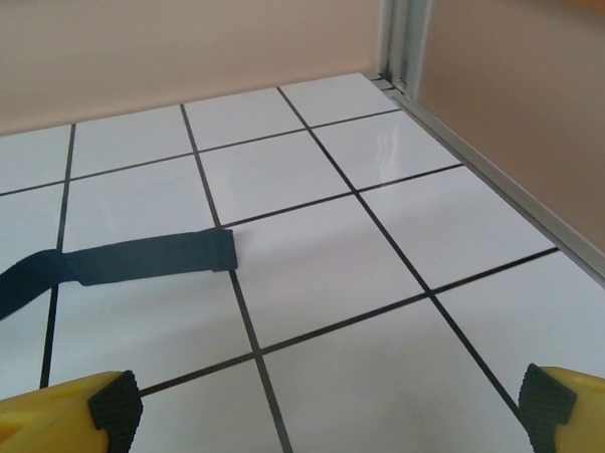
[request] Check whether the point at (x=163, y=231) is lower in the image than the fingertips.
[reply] no
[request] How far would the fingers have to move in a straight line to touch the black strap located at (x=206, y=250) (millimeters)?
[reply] 163 millimeters
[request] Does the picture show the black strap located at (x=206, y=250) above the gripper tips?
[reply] yes
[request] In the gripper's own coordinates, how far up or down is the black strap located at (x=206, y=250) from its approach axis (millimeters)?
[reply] down by 36 millimeters
